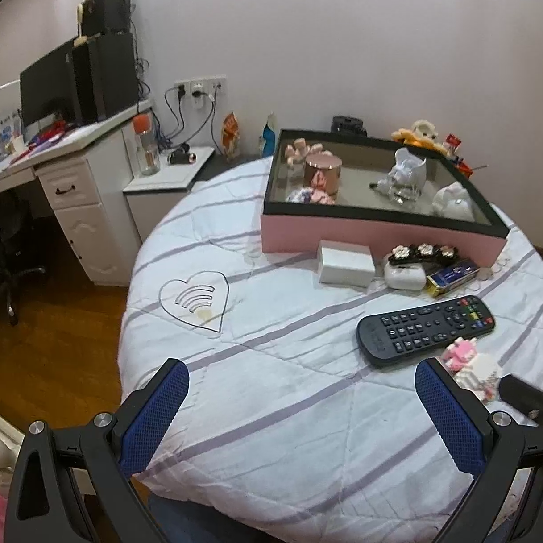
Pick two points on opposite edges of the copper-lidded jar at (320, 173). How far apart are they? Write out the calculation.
True size ≈ 4.3 cm
Opposite edges: (304, 171), (339, 176)
Size in pixels = √((339 - 304)² + (176 - 171)²) = 35 px
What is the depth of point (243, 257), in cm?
26.4
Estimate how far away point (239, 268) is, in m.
0.253
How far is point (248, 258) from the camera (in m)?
0.264
